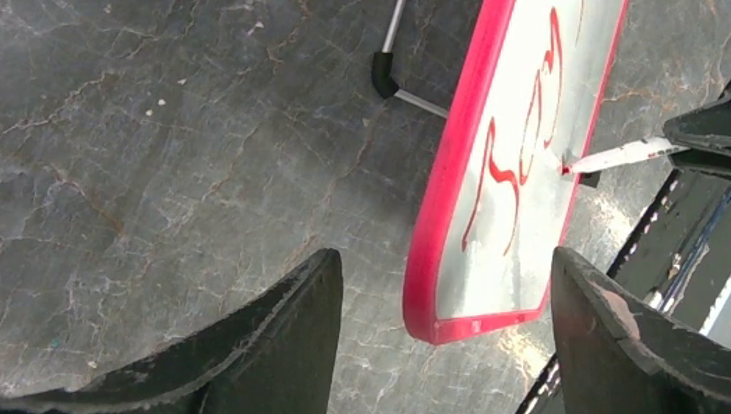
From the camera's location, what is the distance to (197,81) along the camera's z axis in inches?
11.71

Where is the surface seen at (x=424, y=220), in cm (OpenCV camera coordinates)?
(1.2, 0.3, 12.2)

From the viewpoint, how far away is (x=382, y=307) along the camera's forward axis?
0.35 m

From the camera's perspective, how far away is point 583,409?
0.350 feet

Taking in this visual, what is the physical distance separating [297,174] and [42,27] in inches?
4.99

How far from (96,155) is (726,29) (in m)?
0.48

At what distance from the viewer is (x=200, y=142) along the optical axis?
300 millimetres

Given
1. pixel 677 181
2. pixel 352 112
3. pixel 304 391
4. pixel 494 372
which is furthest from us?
pixel 677 181

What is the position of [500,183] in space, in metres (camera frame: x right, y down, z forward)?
(0.037, -0.006, 0.161)

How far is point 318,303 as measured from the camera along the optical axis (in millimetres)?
122

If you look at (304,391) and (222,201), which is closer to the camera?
(304,391)

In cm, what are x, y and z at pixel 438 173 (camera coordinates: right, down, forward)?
(1.5, -0.7, 12.2)

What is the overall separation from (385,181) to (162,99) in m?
0.12

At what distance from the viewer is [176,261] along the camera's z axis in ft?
0.99

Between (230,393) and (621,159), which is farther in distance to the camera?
(621,159)

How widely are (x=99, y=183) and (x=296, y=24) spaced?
0.12 m

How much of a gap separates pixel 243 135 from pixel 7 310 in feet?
0.40

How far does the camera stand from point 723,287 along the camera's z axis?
48.7 cm

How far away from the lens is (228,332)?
0.10 metres

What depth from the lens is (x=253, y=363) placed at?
84mm

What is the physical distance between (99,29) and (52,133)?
0.161ft

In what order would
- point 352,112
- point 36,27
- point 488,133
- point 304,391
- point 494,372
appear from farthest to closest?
1. point 494,372
2. point 352,112
3. point 36,27
4. point 488,133
5. point 304,391

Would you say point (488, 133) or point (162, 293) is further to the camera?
point (162, 293)
